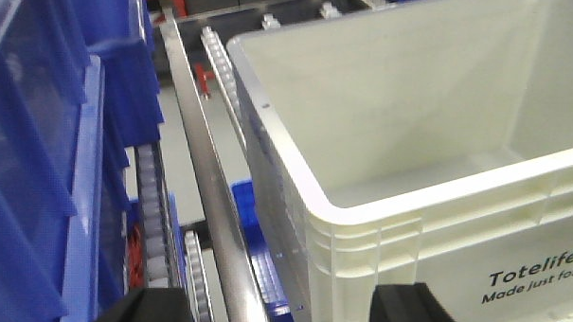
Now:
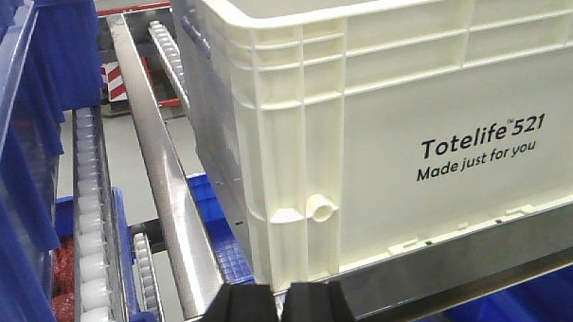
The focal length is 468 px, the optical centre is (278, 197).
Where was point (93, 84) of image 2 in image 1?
[153, 121]
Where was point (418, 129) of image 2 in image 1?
[487, 266]
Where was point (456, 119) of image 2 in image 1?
[526, 254]
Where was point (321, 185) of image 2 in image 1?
hidden
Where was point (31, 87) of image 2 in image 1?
[103, 159]
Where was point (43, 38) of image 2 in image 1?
[107, 86]
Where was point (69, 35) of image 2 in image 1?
[131, 80]
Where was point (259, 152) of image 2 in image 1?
[331, 304]
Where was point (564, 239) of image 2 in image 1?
out of view
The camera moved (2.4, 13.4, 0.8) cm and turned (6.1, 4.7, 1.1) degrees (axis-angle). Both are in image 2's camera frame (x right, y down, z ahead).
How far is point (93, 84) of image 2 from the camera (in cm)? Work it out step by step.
Same point in image 1: (153, 121)
Lens distortion: small
With the camera's turn undone = (153, 121) rotated by (-6.1, -4.7, -1.1) degrees = (112, 173)
Parallax in y = 173 − 84 = 89 px
Pixels from centre = 173 − 197 = -24 px
Depth = (focal length × move down − pixels from centre × move ahead) / parallax = (468 × 13.4 − (-24) × 0.8) / 89 = (6271.2 − (-19.2)) / 89 = 6290.4 / 89 = 70.7 cm
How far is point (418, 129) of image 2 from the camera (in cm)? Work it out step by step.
Same point in image 1: (487, 266)
Lens distortion: small
With the camera's turn undone = (487, 266) rotated by (-6.1, -4.7, -1.1) degrees = (448, 311)
Parallax in y = 311 − 129 = 182 px
Pixels from centre = 311 − 197 = 114 px
Depth = (focal length × move down − pixels from centre × move ahead) / parallax = (468 × 13.4 − 114 × 0.8) / 182 = (6271.2 − 91.2) / 182 = 6180 / 182 = 34.0 cm
